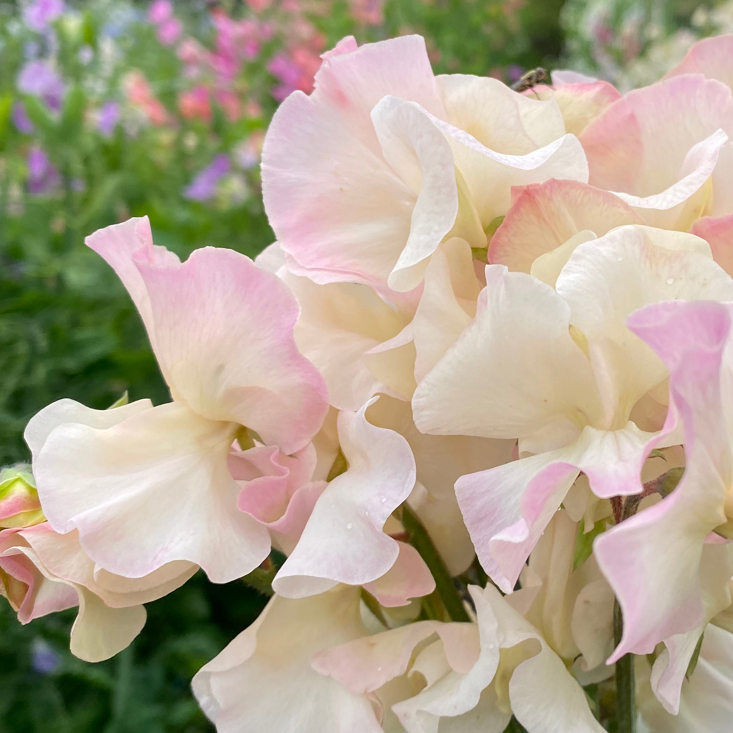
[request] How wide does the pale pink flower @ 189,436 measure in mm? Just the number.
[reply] 51
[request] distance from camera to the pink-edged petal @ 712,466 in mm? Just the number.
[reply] 168
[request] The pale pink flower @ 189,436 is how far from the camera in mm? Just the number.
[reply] 198
